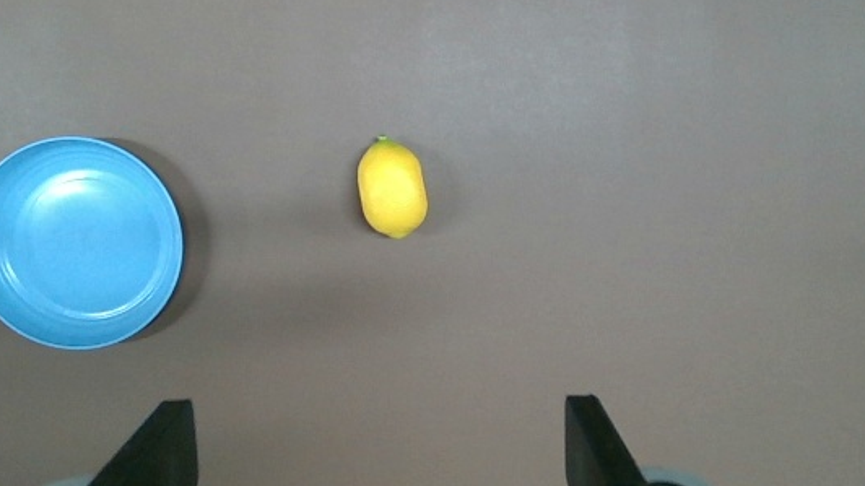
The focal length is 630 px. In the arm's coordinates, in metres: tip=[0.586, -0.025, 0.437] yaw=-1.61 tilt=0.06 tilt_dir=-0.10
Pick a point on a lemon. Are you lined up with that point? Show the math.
Lemon: at (392, 190)
Going straight down, the gripper lands at: (405, 219)
Offset right in the picture ≈ -0.011 m
Offset up in the picture ≈ 0.025 m
Picture right, in the arm's axes = (cos(yaw), sin(yaw)) = (cos(-1.61), sin(-1.61)) = (-0.039, -0.999)
Picture up, in the arm's axes = (-sin(yaw), cos(yaw)) = (0.999, -0.039)
Move = offset right × picture right + offset up × picture up = -0.011 × (-0.039, -0.999) + 0.025 × (0.999, -0.039) = (0.025, 0.010) m
Goal = tip + move = (0.586, -0.025) + (0.025, 0.010) = (0.611, -0.015) m
Distance to move = √(0.025² + 0.010²) = 0.027 m
Lined up (within 0.02 m)? 0.027 ≥ 0.02, so no
